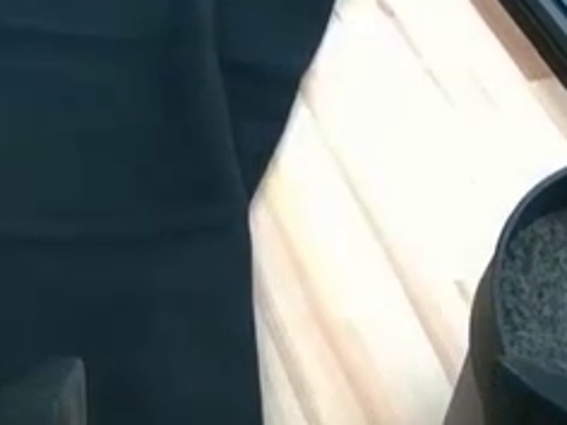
- pixel column 342, row 25 observed depth: 0.400 meters
- pixel column 366, row 313 distance from lens: 0.294 meters
- pixel column 68, row 176 vs pixel column 534, row 70 closest: Pixel column 68, row 176
- pixel column 416, row 166 / pixel column 560, row 272 distance: 0.137 meters
- range to pixel column 560, row 272: 0.215 meters
- farther object (pixel column 44, row 207 | pixel column 416, row 166): Pixel column 416, row 166
- distance between pixel column 534, row 70 and pixel column 366, row 313: 0.178 meters
